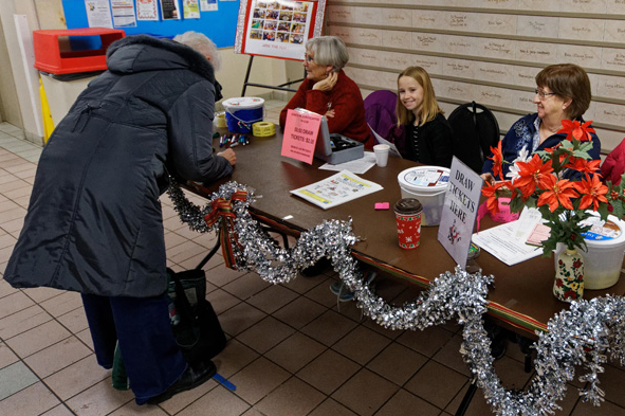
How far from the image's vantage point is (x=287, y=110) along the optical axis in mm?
3452

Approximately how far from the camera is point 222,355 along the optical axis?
2920 mm

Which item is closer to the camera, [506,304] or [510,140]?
[506,304]

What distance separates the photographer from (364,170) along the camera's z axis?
274 cm

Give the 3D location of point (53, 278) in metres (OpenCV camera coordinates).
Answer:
(-1.00, 0.27, 2.25)

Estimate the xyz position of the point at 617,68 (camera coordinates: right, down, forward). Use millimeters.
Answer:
(1746, -800, 3195)

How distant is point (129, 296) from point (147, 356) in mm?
331

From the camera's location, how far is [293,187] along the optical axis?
2.58 metres

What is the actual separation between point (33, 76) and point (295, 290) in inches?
170

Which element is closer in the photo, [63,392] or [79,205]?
[79,205]

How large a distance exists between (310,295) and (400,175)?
1398mm

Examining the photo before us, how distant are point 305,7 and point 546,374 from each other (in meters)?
3.91

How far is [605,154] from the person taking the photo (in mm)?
3392

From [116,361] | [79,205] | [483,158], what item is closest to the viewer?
[79,205]

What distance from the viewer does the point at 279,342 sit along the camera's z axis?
2982mm

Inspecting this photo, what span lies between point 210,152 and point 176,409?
1.15 metres

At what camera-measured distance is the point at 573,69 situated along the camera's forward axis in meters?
2.59

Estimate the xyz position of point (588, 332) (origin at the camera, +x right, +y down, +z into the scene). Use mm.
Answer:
(751, 340, 1521)

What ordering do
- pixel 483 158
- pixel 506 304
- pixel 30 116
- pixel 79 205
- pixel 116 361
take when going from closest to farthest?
pixel 506 304 < pixel 79 205 < pixel 116 361 < pixel 483 158 < pixel 30 116

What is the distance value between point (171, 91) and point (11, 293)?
80.3 inches

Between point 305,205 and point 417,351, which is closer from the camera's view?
point 305,205

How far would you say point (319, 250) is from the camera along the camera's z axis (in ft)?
6.99

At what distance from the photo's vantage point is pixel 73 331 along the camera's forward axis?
3.19 metres
